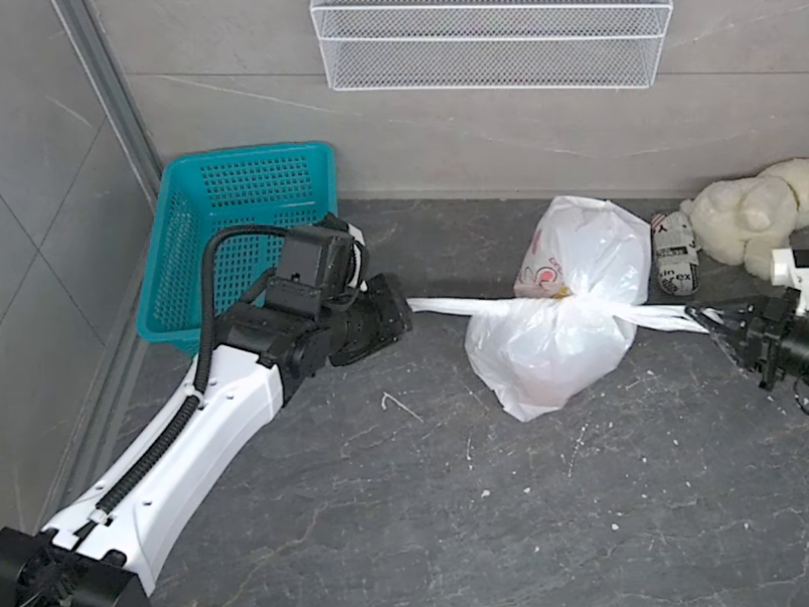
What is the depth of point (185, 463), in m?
0.482
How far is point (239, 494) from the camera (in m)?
0.914
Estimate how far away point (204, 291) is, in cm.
60.1
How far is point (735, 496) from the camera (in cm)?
91.0
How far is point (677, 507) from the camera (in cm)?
89.9
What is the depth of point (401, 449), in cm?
94.4
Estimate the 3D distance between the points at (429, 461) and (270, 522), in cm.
20.5
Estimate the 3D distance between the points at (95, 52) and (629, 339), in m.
0.820
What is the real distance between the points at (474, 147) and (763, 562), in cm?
72.4
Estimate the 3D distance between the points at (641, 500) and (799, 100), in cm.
64.7
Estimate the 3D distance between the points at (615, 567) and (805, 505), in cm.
25.2
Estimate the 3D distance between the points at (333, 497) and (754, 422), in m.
0.556
